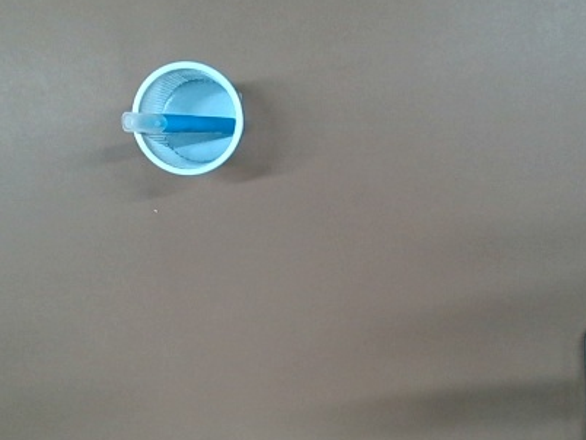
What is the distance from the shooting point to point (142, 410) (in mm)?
594

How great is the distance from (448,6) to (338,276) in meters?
0.277

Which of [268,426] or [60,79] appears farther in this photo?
[268,426]

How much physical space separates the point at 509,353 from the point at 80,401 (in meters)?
0.463

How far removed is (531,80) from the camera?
1.833 feet

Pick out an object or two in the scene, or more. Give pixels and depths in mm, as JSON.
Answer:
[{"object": "blue marker", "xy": [184, 126], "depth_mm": 489}]

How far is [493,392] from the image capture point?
60.0cm

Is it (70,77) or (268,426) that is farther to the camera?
(268,426)

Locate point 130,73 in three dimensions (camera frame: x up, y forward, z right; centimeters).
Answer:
(14.0, 54.8, -15.7)

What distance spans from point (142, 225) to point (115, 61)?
0.159m

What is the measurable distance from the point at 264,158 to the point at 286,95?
0.208 ft

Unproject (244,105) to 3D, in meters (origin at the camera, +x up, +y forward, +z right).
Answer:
(0.110, 0.555, -0.048)

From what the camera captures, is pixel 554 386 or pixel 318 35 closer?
pixel 318 35

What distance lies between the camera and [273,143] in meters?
0.560

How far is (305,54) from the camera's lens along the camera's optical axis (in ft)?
1.804

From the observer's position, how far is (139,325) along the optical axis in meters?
0.581

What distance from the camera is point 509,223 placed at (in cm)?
57.6

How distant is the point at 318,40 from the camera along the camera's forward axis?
548 millimetres
